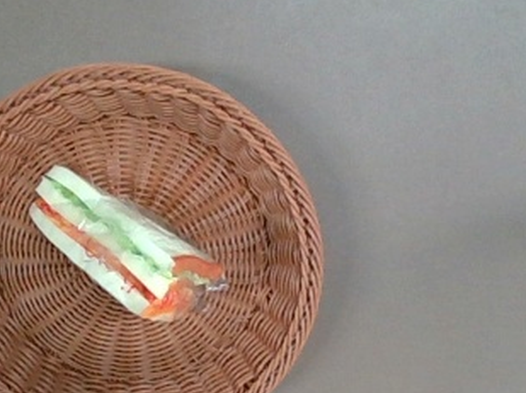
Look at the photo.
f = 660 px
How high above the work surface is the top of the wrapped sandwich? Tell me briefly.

It reaches 13.1 centimetres.

